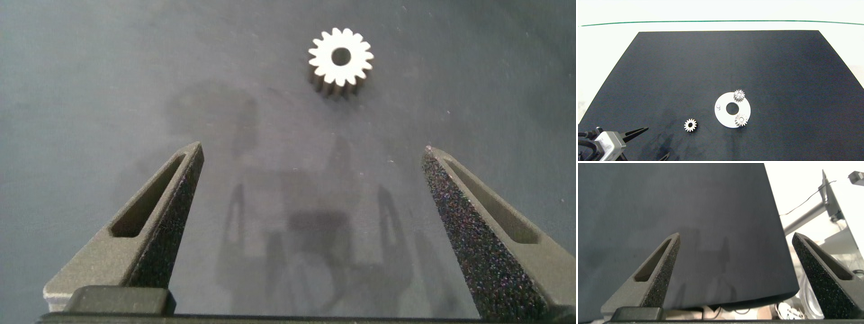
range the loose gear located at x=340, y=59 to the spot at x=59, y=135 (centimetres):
21.7
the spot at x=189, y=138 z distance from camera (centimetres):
21.6
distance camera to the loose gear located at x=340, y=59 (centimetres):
20.9
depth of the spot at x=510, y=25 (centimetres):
23.1
